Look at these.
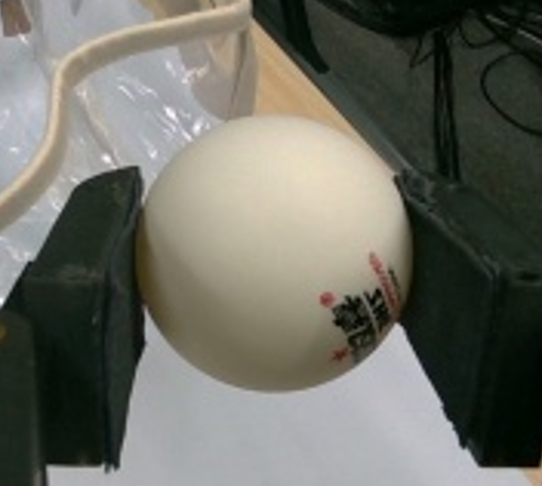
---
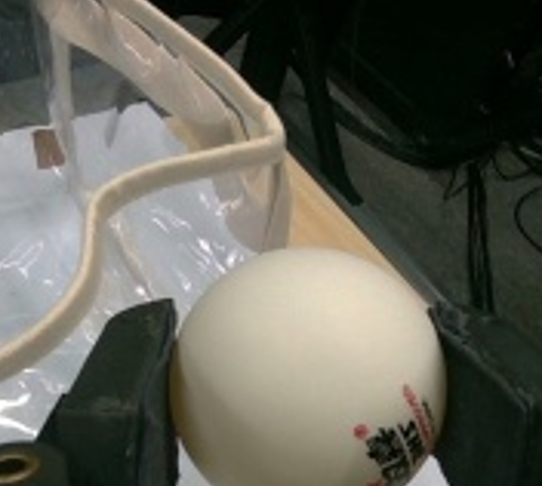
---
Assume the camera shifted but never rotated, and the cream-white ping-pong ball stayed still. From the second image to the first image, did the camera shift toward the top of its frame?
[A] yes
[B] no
[B] no
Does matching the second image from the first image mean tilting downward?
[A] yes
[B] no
[B] no
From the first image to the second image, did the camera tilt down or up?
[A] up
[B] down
[A] up
